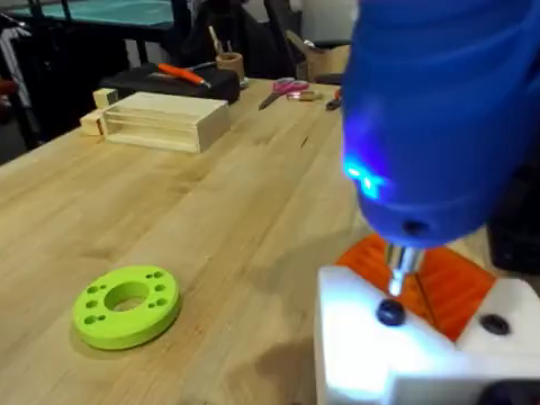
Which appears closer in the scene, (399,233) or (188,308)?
(399,233)

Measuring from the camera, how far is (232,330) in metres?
0.358

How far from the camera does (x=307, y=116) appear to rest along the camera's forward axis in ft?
2.606

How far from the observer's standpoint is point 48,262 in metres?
0.449

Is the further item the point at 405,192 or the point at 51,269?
the point at 51,269

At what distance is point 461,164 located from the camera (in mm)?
81

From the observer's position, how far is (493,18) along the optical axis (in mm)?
67

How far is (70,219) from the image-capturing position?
1.698 ft

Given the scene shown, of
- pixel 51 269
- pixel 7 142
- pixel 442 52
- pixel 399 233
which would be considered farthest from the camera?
pixel 7 142

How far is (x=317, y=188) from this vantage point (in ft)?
1.840

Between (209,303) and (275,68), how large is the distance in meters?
1.291

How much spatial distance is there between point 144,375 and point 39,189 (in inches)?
14.70

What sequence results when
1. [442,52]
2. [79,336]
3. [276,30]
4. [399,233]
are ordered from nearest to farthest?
[442,52]
[399,233]
[79,336]
[276,30]

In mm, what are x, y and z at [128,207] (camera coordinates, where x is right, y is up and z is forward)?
(-179, -7, 537)

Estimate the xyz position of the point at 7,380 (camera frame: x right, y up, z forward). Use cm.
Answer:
(-20.1, -13.7, 32.9)

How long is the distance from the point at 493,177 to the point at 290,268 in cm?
34.7

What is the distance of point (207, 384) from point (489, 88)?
304 millimetres

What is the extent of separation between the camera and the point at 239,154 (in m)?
0.661

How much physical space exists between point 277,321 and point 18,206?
1.285 feet

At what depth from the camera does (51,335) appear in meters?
0.365

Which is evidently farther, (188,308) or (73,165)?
(73,165)

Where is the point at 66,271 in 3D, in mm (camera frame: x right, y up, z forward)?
(-207, -71, 435)

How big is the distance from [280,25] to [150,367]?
1.358 metres
